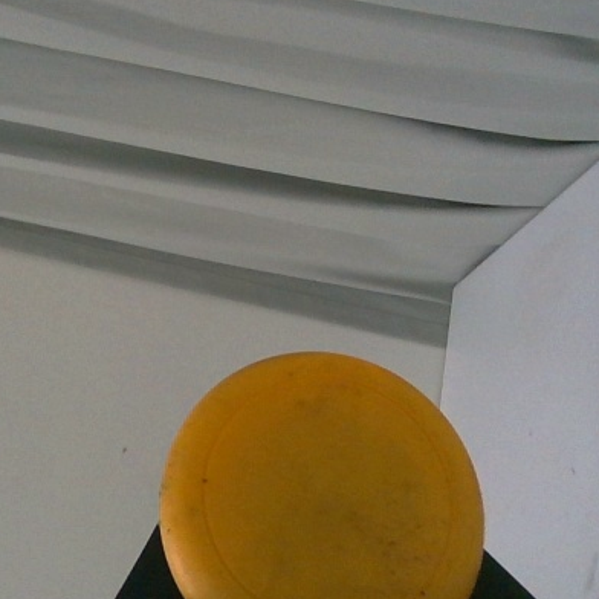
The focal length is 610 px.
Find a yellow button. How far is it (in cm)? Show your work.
Pixel: (323, 520)
Edge pixels: (161, 516), (482, 516)
Size in the image = 482 − 161 = 321 px
Physical size ≈ 3.6 cm
Depth = focal length × physical size ÷ size in the image = 610 × 3.6 ÷ 321 = 6.8 cm
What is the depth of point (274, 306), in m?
0.855
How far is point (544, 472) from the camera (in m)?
0.552
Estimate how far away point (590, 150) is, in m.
0.539
